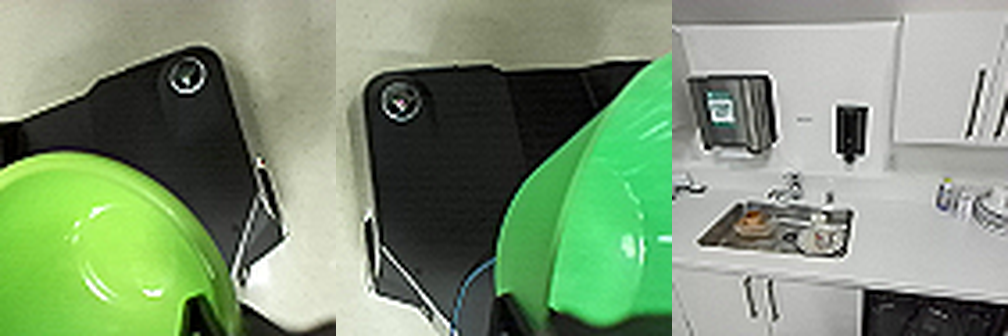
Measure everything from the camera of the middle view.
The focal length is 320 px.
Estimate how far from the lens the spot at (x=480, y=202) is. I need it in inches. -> approximately 18.1 in
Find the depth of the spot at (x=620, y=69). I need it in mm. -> approximately 616 mm
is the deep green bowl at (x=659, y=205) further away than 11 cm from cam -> yes
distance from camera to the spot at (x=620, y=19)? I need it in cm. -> approximately 102.7 cm
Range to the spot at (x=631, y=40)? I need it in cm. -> approximately 103.5 cm
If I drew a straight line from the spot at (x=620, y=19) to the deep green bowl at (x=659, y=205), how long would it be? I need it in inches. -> approximately 38.3 in
